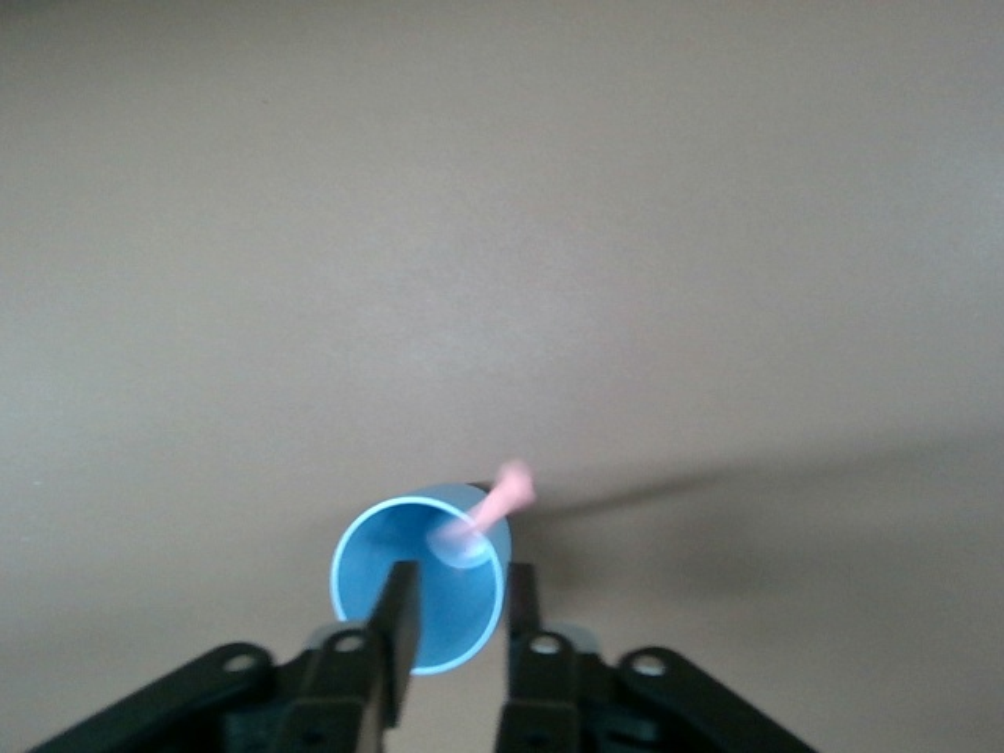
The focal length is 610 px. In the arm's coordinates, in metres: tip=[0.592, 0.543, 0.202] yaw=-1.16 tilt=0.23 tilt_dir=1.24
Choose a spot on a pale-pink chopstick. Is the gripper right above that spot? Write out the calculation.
Pale-pink chopstick: pixel (498, 505)
Spot straight below the gripper: (542, 489)
Offset right in the picture ≈ -0.025 m
Offset up in the picture ≈ -0.008 m
Picture right, in the arm's axes = (cos(yaw), sin(yaw)) = (cos(-1.16), sin(-1.16)) = (0.399, -0.917)
Picture up, in the arm's axes = (-sin(yaw), cos(yaw)) = (0.917, 0.399)
Move = offset right · picture right + offset up · picture up = -0.025 · (0.399, -0.917) + (-0.008) · (0.917, 0.399) = (-0.017, 0.020) m
New position = tip + move = (0.592, 0.543) + (-0.017, 0.020) = (0.575, 0.563) m
Distance to move = √((-0.017)² + 0.020²) = 0.026 m
Lined up (within 0.02 m)? 0.026 ≥ 0.02, so no
